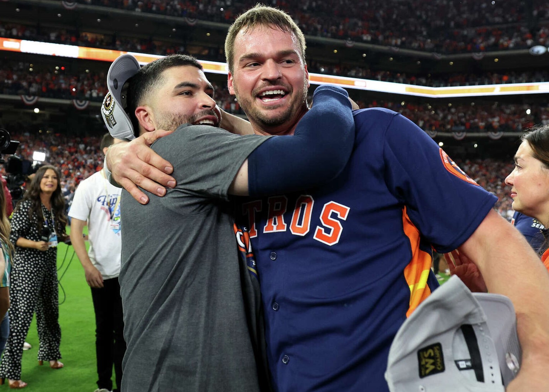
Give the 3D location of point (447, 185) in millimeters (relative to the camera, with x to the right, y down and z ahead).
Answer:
(489, -30, 1320)

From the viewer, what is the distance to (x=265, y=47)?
5.57 feet

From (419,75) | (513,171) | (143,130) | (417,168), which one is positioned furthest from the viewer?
(419,75)

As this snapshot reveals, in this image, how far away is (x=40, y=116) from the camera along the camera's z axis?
28374 mm

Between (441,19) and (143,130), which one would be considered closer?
(143,130)

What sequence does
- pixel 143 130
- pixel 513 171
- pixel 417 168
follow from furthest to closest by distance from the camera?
pixel 513 171 → pixel 143 130 → pixel 417 168

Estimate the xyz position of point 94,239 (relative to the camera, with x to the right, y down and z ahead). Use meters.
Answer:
(-1.74, 0.42, 4.46)

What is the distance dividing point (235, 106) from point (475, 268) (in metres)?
28.5

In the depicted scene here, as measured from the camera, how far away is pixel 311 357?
139 cm

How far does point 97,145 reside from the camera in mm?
27959

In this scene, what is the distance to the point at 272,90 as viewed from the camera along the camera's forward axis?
5.59ft

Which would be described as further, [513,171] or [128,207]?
[513,171]

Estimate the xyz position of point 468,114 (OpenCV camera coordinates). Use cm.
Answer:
(1318, -553, 3157)

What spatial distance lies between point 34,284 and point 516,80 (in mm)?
31284

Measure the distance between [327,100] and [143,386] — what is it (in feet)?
3.60

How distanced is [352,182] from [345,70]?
31743 mm

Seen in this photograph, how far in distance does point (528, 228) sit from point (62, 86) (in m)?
28.2

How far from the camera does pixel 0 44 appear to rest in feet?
80.3

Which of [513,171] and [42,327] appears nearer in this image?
[513,171]

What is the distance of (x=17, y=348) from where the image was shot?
14.9ft

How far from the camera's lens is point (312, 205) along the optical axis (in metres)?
1.50

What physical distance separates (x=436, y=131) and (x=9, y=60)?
26.8 m

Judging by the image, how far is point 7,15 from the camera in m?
27.3
